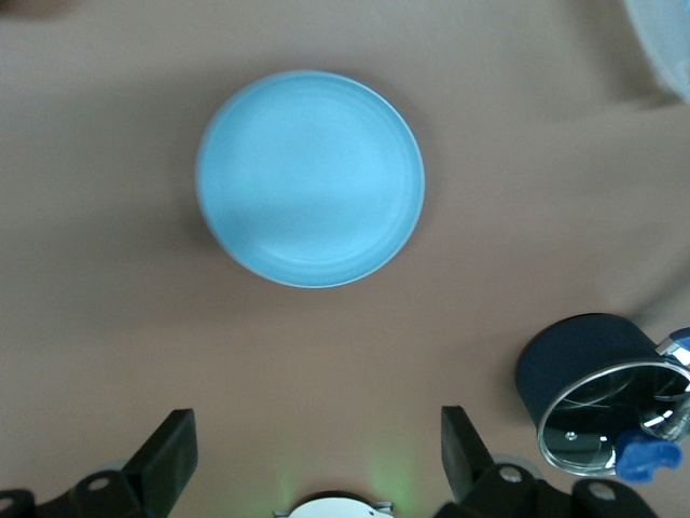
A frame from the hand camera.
* **width (the blue plate near (309, 169)):** 8 inches
* **distance camera to the blue plate near (309, 169):** 15 inches
